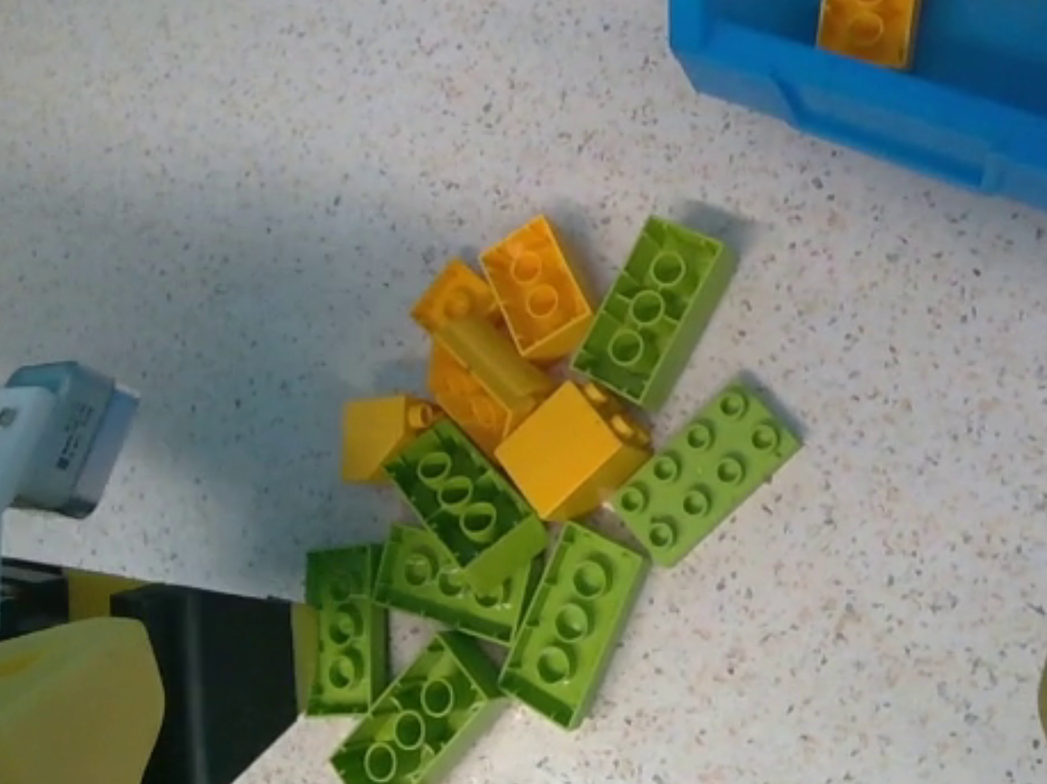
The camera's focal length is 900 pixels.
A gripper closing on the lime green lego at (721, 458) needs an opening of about 3.3 cm.
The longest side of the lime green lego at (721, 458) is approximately 6.3 cm.
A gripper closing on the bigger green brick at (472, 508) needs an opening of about 3.1 cm.
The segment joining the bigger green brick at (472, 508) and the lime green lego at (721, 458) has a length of 8.8 cm.
